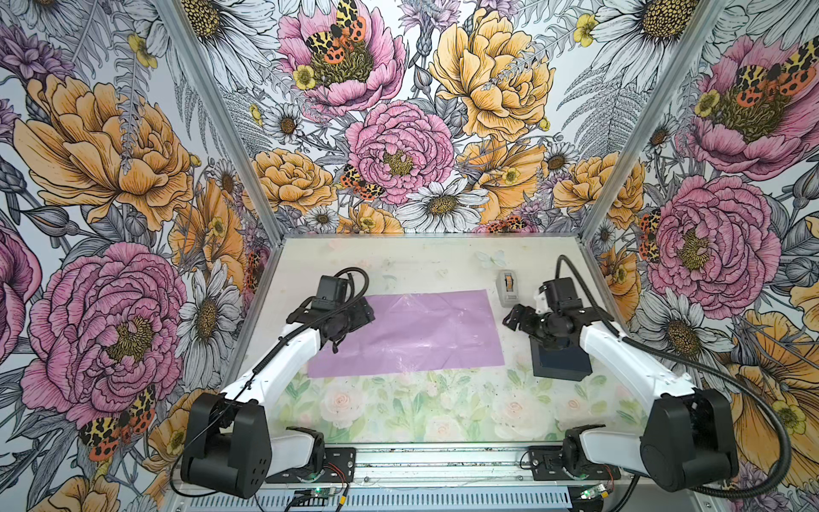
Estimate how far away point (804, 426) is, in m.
0.57
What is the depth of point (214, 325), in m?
0.90
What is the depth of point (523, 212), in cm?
122.0
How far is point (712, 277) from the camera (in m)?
0.75
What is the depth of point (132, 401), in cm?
63.9
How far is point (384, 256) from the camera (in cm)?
118.7
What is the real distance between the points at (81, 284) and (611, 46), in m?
1.23
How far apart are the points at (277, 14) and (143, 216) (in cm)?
54.6
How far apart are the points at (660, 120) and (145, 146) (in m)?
1.28
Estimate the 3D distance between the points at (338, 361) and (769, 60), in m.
1.17
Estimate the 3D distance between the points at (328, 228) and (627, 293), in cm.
108.5
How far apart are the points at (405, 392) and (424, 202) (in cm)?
64.8
